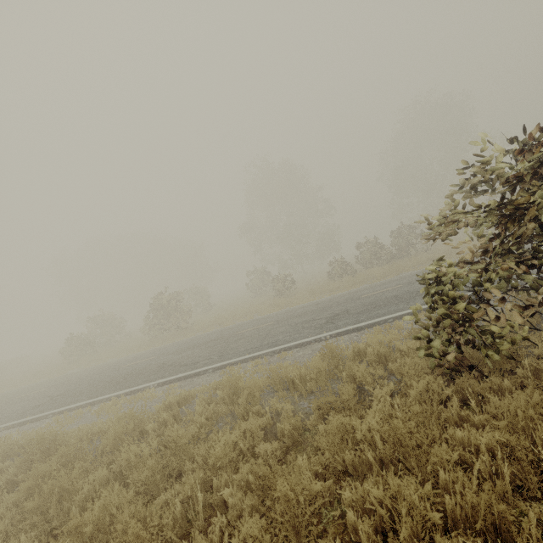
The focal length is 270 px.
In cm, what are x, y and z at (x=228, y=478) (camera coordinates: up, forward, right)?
(-277, 363, -57)

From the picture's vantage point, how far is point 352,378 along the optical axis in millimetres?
5195

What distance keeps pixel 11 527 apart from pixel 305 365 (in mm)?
5579

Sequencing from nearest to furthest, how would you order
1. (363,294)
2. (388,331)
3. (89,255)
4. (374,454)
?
(374,454), (388,331), (363,294), (89,255)

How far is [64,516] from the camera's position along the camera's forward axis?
3904mm

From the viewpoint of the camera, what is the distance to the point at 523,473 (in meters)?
2.62

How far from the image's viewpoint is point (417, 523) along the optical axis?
95.6 inches

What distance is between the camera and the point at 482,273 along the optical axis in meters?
4.03

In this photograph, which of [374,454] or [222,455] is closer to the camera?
[374,454]

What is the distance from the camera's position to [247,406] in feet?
17.1

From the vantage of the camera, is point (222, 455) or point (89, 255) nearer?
point (222, 455)

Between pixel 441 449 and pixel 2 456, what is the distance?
30.5ft

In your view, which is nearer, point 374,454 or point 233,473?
point 374,454

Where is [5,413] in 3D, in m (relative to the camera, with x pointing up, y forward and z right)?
(-5.75, 10.98, -10.75)

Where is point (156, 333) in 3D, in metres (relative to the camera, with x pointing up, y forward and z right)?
(-4.61, 20.06, -8.50)

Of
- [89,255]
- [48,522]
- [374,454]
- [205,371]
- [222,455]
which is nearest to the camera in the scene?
[374,454]

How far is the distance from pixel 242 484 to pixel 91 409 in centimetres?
746

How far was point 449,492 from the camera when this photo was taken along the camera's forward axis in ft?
8.68

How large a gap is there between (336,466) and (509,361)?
10.9 ft
